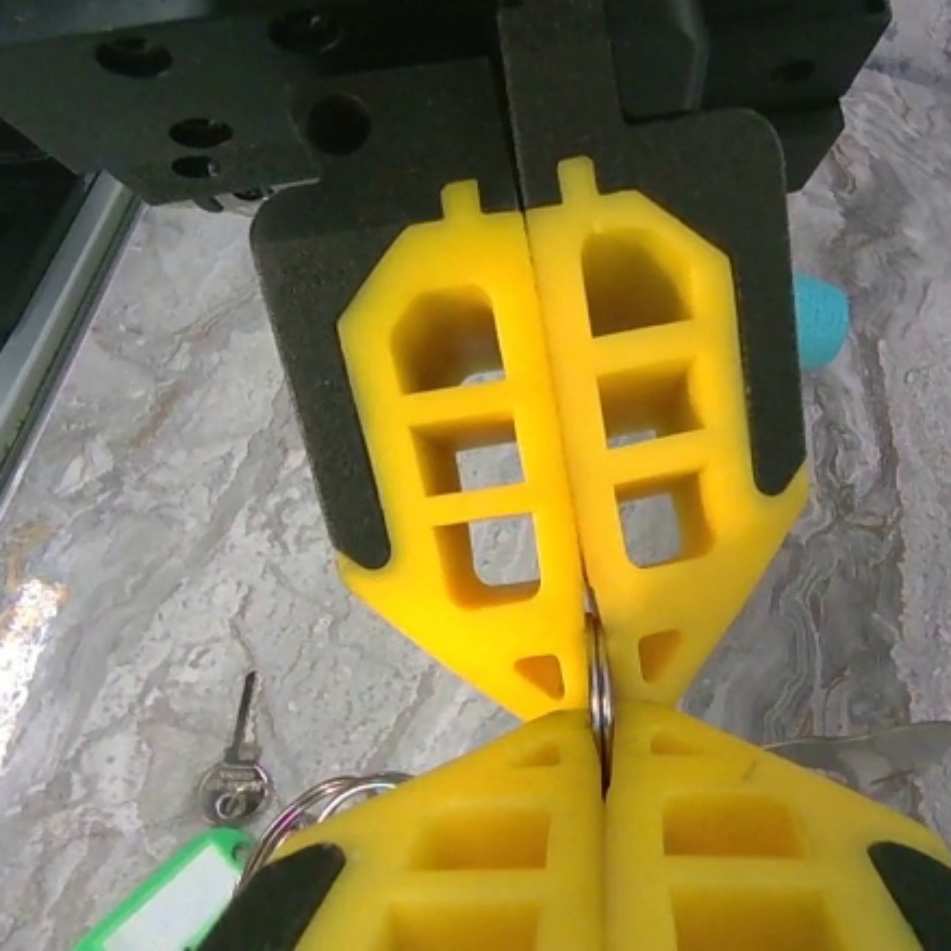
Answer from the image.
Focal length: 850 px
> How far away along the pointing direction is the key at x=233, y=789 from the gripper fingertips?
9.5 cm.
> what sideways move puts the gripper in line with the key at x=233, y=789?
Left: 9.8 cm.
